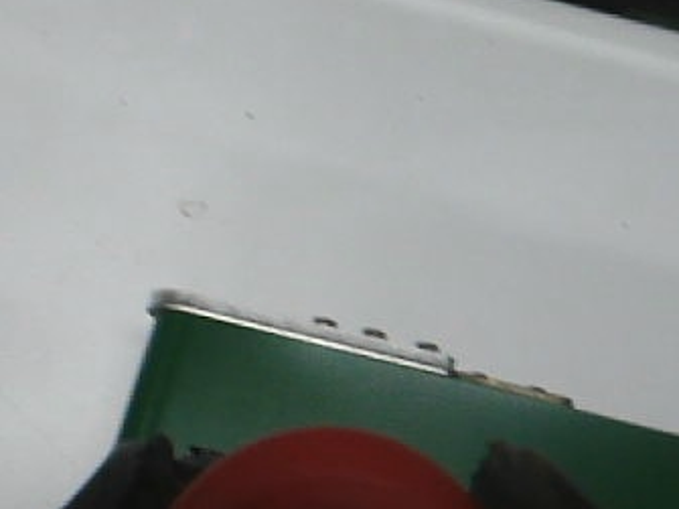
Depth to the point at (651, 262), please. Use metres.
0.347 metres

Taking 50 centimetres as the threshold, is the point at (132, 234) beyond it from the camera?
no

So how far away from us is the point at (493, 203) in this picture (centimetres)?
34.7 centimetres

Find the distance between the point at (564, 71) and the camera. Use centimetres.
36.8 centimetres

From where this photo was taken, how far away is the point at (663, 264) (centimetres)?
34.7 centimetres

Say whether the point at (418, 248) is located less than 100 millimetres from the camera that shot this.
no

